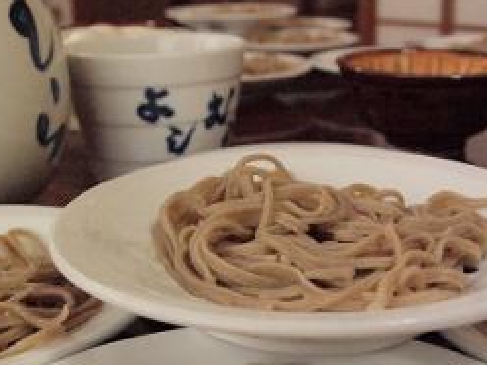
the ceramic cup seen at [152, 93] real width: 6.9 centimetres.
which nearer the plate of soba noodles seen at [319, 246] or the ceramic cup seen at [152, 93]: The plate of soba noodles.
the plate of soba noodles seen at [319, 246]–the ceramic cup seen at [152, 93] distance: 12.5 centimetres.
